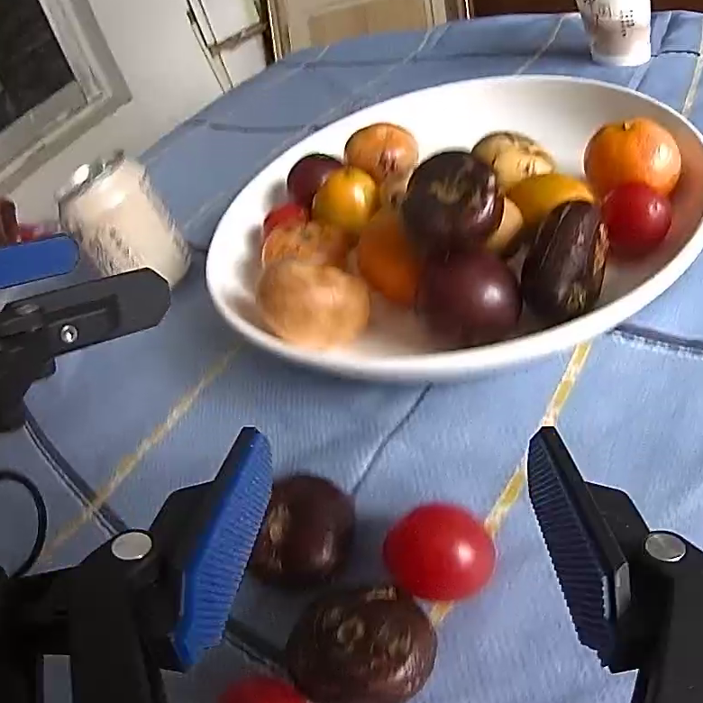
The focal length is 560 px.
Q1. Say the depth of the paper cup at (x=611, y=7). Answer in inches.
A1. Around 14.9 inches.

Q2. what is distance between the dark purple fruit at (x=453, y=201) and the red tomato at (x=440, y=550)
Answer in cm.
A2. About 11.6 centimetres.

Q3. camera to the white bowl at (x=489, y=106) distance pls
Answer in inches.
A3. Estimated at 13.8 inches.

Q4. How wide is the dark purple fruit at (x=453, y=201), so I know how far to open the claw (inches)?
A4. The dark purple fruit at (x=453, y=201): about 1.5 inches.

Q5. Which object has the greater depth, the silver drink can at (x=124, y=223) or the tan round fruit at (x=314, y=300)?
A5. It's the silver drink can.

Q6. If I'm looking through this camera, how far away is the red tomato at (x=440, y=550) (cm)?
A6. I'd say 14.1 centimetres.

